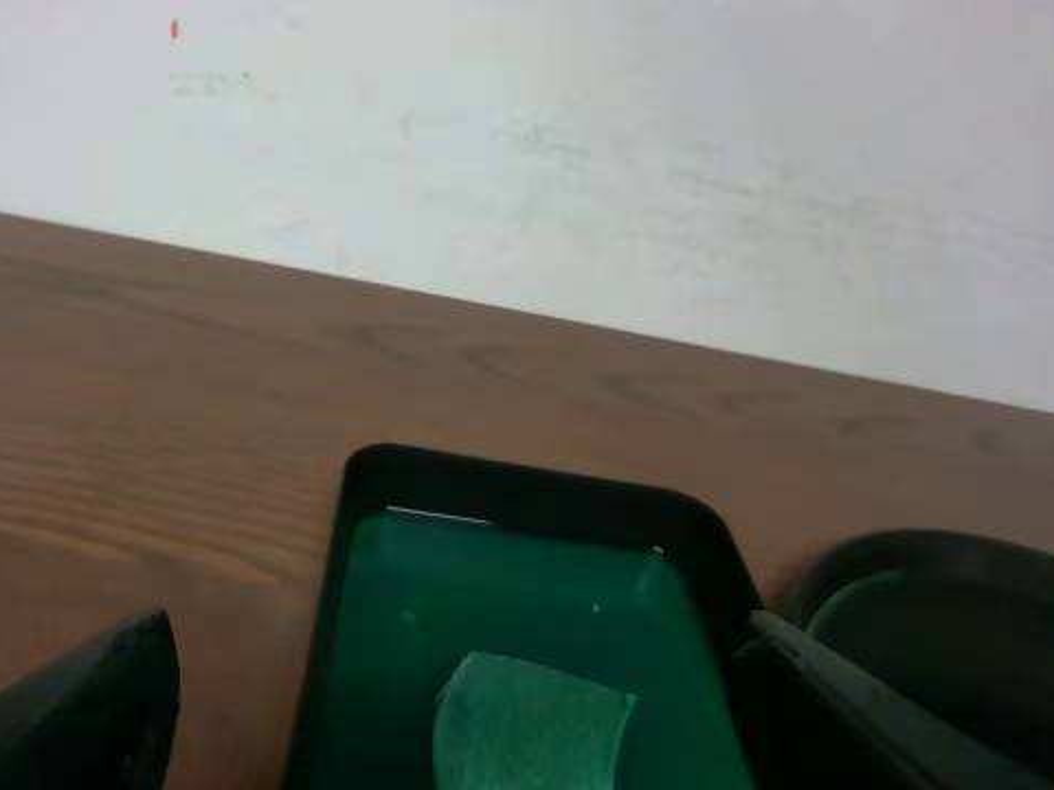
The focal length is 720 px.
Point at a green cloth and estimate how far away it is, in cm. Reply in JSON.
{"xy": [530, 723], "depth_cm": 24.2}
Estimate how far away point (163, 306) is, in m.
0.50
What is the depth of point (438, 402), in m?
0.47
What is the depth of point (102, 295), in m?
0.50
